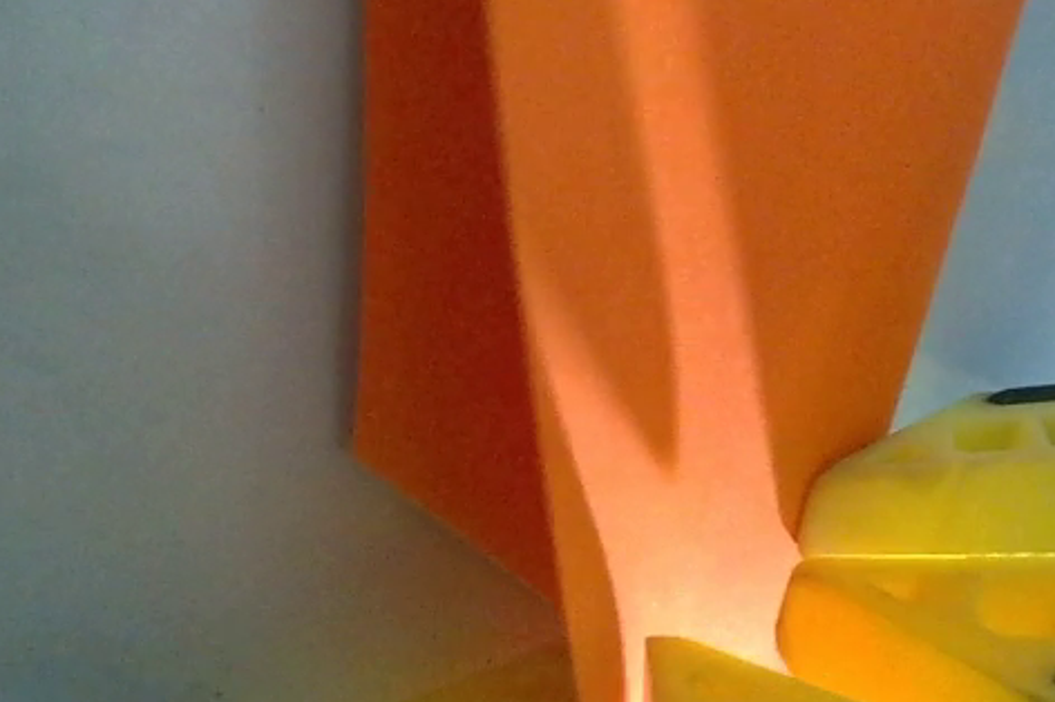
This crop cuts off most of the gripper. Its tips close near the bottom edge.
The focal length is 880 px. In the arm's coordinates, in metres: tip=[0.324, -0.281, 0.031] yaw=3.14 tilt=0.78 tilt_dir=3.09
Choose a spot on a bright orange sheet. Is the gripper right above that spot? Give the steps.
Bright orange sheet: pixel (743, 155)
Going straight down, the gripper lands at: (573, 642)
Error right in the image ≈ 0.026 m
Error up in the image ≈ 0.050 m
Image right, in the arm's axes = (cos(yaw), sin(yaw)) = (cos(3.14), sin(3.14)) = (-1.000, 0.002)
Image up, in the arm's axes = (-sin(yaw), cos(yaw)) = (-0.002, -1.000)
Move = error right × image right + error up × image up = 0.026 × (-1.000, 0.002) + 0.050 × (-0.002, -1.000) = (-0.026, -0.050) m
Goal = tip + move = (0.324, -0.281) + (-0.026, -0.050) = (0.298, -0.331) m
Distance to move = √((-0.026)² + (-0.050)²) = 0.056 m
Lined up (within 0.02 m)? 0.056 ≥ 0.02, so no
